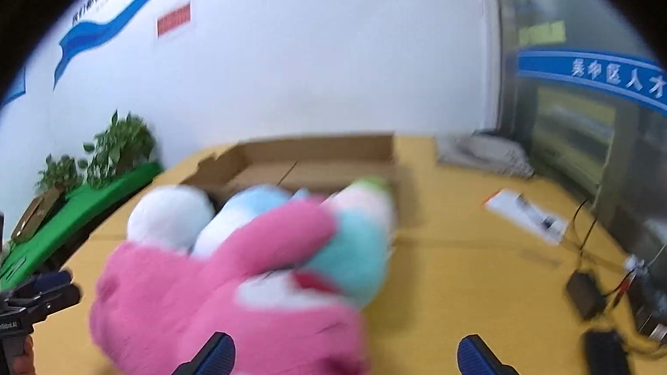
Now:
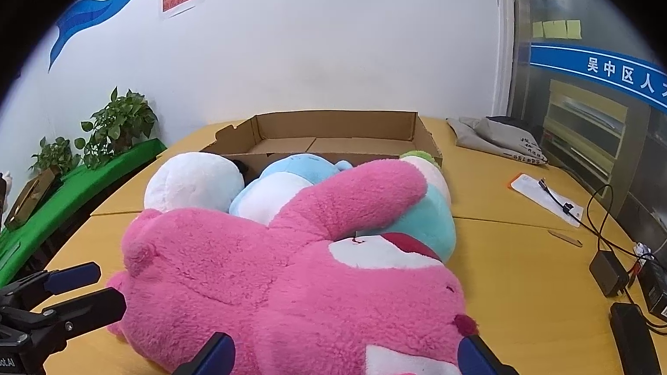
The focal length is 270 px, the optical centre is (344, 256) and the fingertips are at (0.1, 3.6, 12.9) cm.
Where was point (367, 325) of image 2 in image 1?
[242, 359]
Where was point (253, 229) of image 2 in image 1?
[188, 267]
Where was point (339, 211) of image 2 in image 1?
[255, 252]
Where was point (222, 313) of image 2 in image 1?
[156, 336]
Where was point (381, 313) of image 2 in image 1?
[255, 349]
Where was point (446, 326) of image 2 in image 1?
[308, 366]
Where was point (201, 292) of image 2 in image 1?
[144, 319]
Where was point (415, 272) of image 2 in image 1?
[295, 313]
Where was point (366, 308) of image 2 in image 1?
[245, 343]
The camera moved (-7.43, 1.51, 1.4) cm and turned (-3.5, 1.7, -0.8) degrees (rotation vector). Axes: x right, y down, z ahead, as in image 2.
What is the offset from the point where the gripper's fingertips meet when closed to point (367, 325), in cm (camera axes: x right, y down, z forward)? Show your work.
Match in image 1: (242, 359)
Lens distortion: too large to triangulate
Estimated depth ≈ 12.7 cm
Right of the camera = (x - centre x) × depth / focal length = (367 - 344) × 12.7 / 270 = 1.1 cm
Down from the camera = (y - centre y) × depth / focal length = (325 - 256) × 12.7 / 270 = 3.2 cm
Offset = (right, down, depth) - fingertips = (1.1, 3.2, 12.7) - (0.1, 3.6, 12.9) = (1.0, -0.4, -0.2) cm
Is that point where the fingertips would close? yes
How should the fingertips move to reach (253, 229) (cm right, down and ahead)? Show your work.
Match in image 1: (188, 267)
Lens distortion: too large to triangulate
Estimated depth ≈ 17.5 cm
Right of the camera ≈ -6.2 cm
Down from the camera ≈ -1.8 cm
Offset = (right, down, depth) - fingertips = (-6.2, -1.8, 17.5) - (0.1, 3.6, 12.9) = (-6.3, -5.4, 4.6) cm
Is that point where the fingertips would close? no
